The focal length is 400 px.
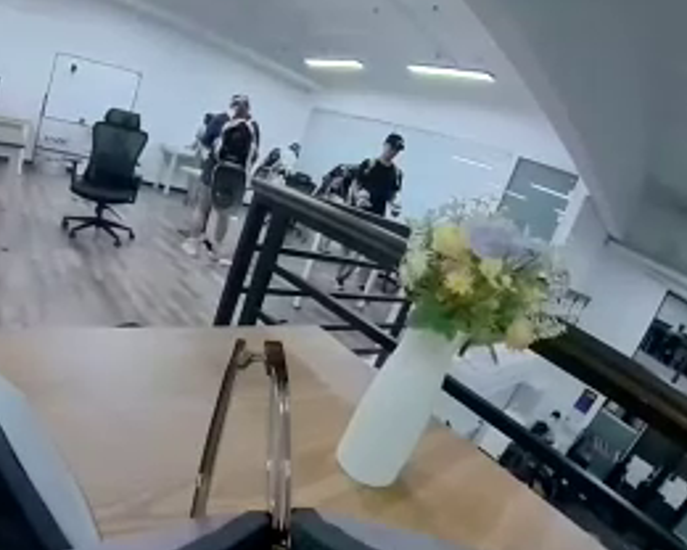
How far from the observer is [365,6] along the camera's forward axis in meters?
4.367

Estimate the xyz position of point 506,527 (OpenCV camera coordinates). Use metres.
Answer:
(0.240, 0.348, 0.490)

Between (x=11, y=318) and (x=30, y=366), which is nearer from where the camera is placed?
(x=30, y=366)

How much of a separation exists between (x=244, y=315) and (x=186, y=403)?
0.898 meters

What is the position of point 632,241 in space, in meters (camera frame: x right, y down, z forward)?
(4.248, -0.543, 5.358)

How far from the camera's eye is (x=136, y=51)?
15.506ft

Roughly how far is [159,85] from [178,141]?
84.0cm

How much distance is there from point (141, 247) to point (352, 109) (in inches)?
150.78

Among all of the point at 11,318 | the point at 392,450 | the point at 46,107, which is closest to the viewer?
the point at 392,450

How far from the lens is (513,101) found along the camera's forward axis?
16.228 ft

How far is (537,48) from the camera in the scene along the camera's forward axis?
2064 mm

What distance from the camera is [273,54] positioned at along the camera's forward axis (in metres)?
5.807

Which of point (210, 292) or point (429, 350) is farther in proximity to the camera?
point (210, 292)

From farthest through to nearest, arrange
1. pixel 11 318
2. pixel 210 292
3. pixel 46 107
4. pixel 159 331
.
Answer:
1. pixel 46 107
2. pixel 210 292
3. pixel 11 318
4. pixel 159 331

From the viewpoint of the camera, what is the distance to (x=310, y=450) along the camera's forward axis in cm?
50.5

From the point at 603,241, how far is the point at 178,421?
650.8cm

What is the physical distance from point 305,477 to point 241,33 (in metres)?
6.452

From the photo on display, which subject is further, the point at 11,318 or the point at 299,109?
the point at 299,109

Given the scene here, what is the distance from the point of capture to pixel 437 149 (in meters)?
5.348

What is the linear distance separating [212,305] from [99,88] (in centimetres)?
403.7

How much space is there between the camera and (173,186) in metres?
5.511

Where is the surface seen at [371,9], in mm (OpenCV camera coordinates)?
(402, -3168, 4391)

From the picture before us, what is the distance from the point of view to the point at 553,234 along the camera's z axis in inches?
187.19
